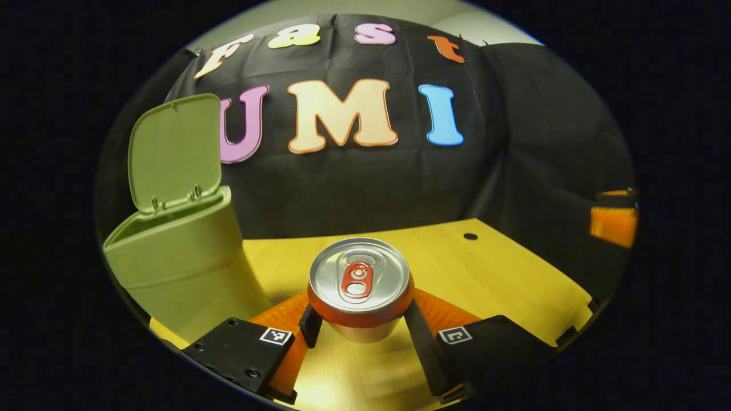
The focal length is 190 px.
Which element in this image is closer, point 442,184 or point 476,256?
point 476,256

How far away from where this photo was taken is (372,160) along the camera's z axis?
567 millimetres

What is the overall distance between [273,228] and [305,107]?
481mm

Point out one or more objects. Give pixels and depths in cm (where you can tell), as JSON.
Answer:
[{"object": "pop can", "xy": [360, 285], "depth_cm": 9.4}, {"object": "green bin", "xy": [177, 268]}]

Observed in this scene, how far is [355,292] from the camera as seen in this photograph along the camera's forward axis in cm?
9.1

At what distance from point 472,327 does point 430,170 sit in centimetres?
62.3

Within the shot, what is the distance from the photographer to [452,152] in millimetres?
598

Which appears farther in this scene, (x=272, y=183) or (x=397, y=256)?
(x=272, y=183)

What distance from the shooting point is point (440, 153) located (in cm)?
59.4

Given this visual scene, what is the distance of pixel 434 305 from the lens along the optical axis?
0.327ft

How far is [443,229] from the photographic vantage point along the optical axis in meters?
0.623

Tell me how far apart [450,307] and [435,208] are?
628 millimetres

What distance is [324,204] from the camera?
1.959 ft

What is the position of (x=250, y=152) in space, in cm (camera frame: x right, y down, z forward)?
(-37.5, -20.9, 48.3)

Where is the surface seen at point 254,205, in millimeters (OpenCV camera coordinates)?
(-388, -11, 553)

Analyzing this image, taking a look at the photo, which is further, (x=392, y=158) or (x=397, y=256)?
(x=392, y=158)

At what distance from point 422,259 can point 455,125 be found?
1.797 ft

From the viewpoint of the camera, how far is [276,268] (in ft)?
1.423
